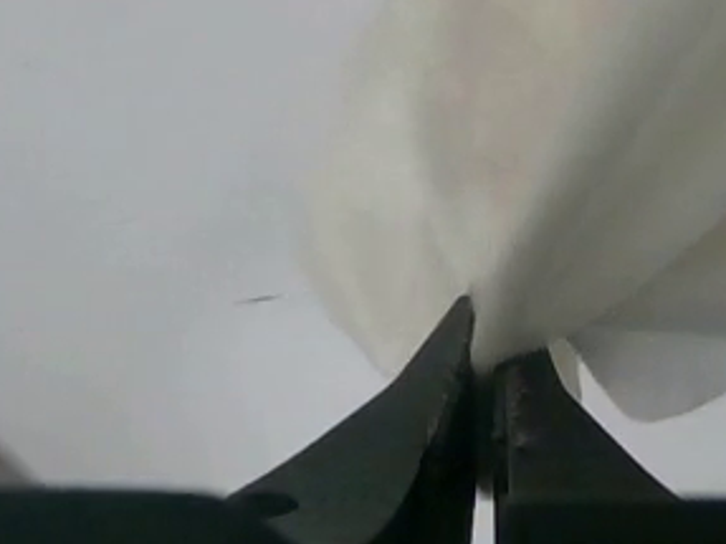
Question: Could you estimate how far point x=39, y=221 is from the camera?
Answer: 12.7 in.

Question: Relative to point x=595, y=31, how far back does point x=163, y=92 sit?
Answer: 3.3 in.

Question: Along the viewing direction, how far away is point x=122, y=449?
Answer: 14.8 in.

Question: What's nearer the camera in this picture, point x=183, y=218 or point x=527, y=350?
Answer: Point x=527, y=350.

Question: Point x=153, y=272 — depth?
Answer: 12.0 in.

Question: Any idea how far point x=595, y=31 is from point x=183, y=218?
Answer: 5.7 in.

